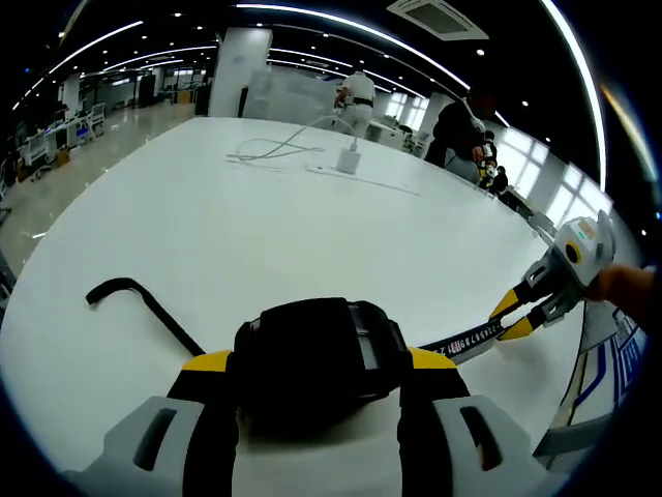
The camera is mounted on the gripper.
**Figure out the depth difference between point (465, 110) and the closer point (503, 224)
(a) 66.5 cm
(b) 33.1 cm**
(b) 33.1 cm

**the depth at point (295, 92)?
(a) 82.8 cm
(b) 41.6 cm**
(a) 82.8 cm

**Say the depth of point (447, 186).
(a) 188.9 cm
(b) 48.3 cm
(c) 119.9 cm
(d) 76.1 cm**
(d) 76.1 cm

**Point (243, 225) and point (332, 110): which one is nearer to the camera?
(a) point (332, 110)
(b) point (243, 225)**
(b) point (243, 225)

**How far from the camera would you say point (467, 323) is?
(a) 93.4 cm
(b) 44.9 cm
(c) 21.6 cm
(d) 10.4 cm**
(c) 21.6 cm

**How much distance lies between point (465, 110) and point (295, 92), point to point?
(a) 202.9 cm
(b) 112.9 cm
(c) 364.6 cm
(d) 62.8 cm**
(b) 112.9 cm

